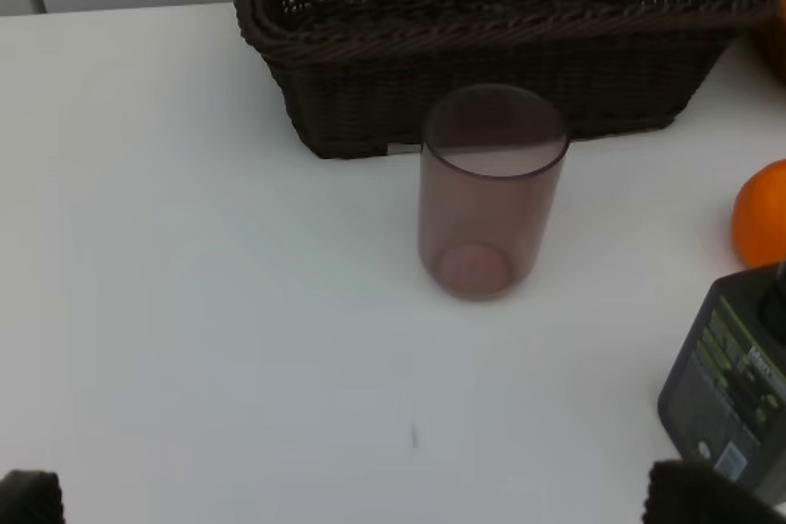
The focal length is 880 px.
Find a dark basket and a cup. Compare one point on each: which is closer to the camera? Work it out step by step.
Dark basket: at (334, 83), depth ≈ 49.7 cm
Cup: at (490, 193), depth ≈ 40.8 cm
Depths: 40.8 < 49.7
Answer: cup
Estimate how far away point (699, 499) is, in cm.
10.1
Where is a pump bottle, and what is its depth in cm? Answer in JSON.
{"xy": [735, 397], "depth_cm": 36.2}
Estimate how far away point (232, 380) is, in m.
0.45
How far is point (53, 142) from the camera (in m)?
0.58
